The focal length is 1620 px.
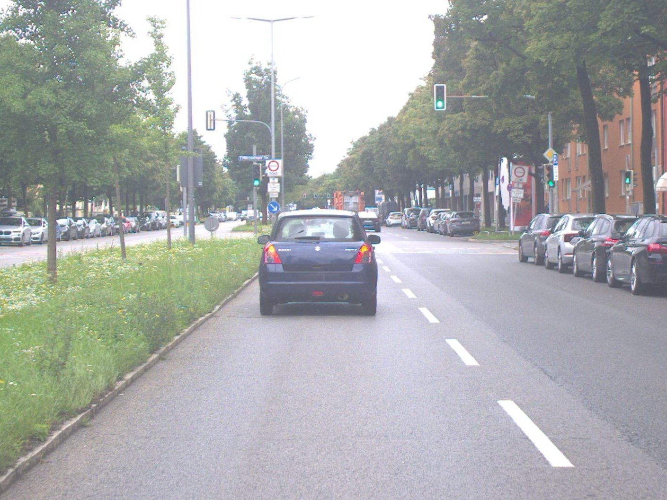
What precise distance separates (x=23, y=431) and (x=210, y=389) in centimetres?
478

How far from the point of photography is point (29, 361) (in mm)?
11484

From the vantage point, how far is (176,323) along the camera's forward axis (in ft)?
52.4

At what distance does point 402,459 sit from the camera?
33.0 ft

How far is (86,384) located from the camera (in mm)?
11465

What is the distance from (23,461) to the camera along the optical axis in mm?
8857

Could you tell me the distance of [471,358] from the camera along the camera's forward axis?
54.8 ft

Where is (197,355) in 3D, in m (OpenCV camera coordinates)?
(-1.40, 1.08, 16.69)

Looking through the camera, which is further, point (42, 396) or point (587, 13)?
point (587, 13)

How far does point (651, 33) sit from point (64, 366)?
26.9 metres

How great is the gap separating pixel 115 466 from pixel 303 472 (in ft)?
3.66

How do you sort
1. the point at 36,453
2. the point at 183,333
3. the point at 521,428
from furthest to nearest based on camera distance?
the point at 183,333, the point at 521,428, the point at 36,453

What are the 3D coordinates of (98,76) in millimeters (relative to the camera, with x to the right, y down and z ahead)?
(-3335, -2435, 22980)

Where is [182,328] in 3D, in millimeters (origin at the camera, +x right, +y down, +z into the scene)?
(-1471, 762, 15858)

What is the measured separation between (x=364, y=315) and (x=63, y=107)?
17.1 feet

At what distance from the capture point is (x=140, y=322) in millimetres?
16449

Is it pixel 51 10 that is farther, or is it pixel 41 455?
pixel 51 10

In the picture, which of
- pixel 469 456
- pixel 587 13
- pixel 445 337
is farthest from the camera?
pixel 587 13

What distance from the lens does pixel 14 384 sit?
1013 cm

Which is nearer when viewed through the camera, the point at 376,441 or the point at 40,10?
the point at 376,441

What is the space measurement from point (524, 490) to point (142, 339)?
20.7 ft

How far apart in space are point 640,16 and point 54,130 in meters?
14.3

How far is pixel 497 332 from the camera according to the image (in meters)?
20.3
